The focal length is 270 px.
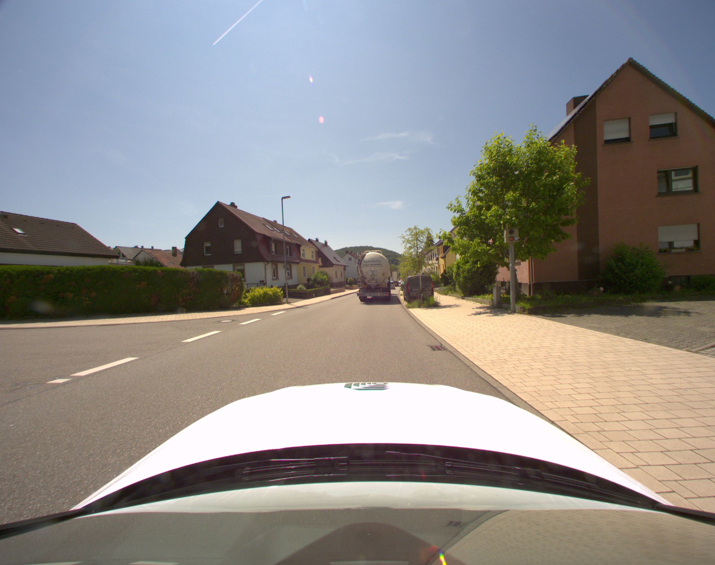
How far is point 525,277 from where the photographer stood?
48.9 ft

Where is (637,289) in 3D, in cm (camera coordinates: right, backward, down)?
(1220, -1187, 39)

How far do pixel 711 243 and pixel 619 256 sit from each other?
486cm

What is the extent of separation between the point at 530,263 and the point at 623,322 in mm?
7293

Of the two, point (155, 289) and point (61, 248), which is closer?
point (155, 289)

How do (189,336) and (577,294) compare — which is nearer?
(189,336)

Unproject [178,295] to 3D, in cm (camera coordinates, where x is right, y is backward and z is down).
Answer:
(-981, -1428, 78)

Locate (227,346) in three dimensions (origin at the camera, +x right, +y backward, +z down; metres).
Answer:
(-3.44, -6.83, 1.64)

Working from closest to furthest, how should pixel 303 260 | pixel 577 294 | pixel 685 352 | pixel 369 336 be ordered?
pixel 685 352 < pixel 369 336 < pixel 577 294 < pixel 303 260

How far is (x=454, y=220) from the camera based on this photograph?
13.7 m

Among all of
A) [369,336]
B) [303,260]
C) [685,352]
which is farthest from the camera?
[303,260]

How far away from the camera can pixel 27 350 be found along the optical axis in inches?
266

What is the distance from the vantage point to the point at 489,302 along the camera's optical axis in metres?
13.4

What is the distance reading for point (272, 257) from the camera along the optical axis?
1098 inches

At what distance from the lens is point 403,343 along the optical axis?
6.74m

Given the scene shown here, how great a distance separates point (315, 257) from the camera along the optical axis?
41.6 meters

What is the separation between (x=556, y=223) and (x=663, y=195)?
21.4ft

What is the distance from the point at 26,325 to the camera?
10.5m

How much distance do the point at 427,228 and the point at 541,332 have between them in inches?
412

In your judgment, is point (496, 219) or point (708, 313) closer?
point (708, 313)

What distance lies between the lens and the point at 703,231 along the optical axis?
12.8m

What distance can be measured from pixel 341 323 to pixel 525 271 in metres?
11.1

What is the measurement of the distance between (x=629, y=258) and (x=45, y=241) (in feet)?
139
